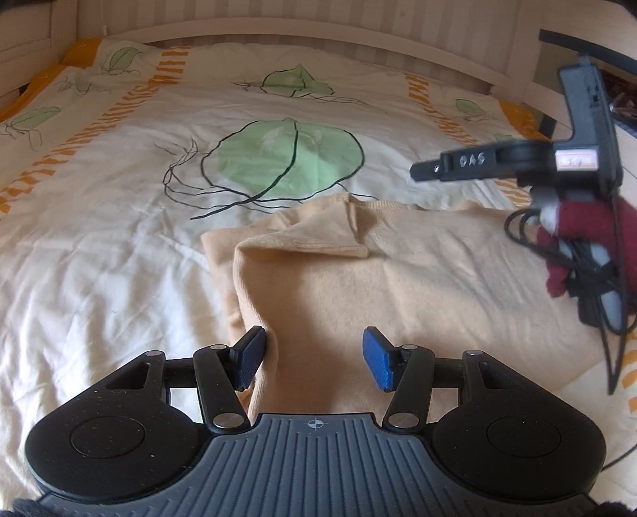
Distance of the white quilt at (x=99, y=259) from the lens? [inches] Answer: 8
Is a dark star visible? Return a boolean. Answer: False
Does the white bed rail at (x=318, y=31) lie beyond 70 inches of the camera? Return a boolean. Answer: False
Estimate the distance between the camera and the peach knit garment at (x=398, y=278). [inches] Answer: 8
